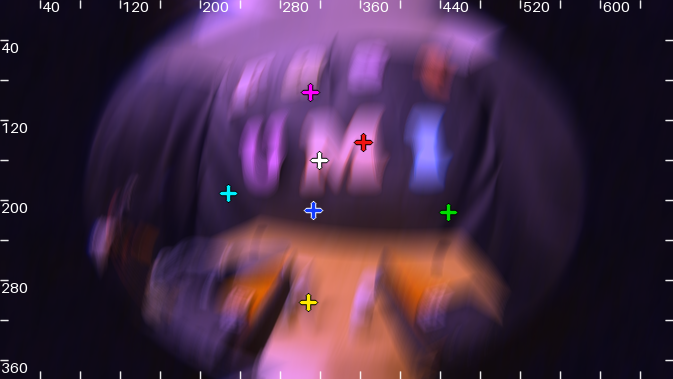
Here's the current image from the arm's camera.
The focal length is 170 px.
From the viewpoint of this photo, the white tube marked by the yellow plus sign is 0.277 meters away.
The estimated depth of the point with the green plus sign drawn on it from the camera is 0.633 meters.
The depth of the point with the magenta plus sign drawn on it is 0.753 meters.
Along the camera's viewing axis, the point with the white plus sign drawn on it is 0.727 meters out.
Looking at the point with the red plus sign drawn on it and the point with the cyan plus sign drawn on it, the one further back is the point with the cyan plus sign drawn on it.
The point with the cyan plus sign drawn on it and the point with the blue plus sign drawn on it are 0.535 meters apart.
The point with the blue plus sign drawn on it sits 0.758 meters from the camera.
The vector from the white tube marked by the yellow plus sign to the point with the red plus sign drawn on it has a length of 0.688 meters.
